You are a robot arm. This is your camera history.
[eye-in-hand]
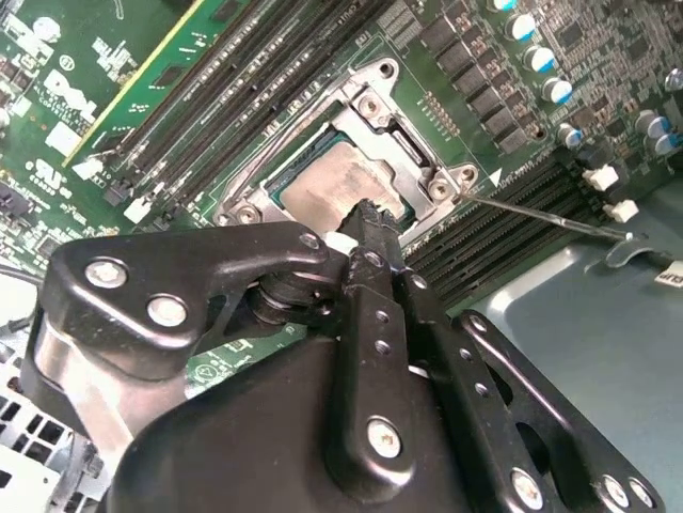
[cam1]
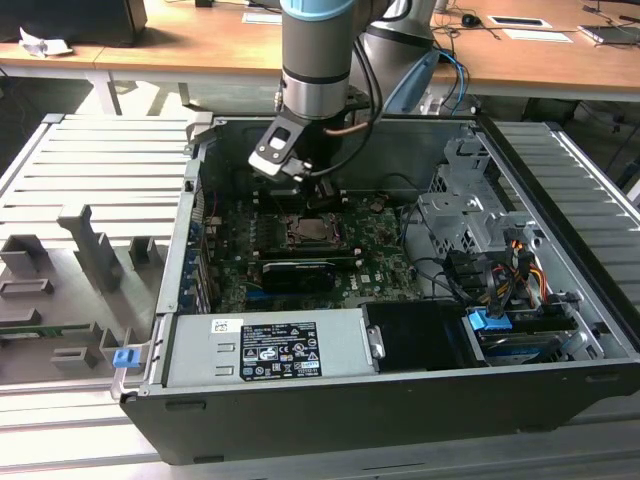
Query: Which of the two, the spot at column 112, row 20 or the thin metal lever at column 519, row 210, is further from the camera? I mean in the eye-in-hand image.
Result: the thin metal lever at column 519, row 210
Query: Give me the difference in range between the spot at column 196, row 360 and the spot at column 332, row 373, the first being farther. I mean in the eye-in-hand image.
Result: about 162 mm
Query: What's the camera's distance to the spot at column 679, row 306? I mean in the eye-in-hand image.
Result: about 153 mm
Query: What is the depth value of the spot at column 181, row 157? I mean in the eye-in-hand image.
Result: about 174 mm
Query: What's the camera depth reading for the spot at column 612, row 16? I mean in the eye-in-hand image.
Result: about 151 mm
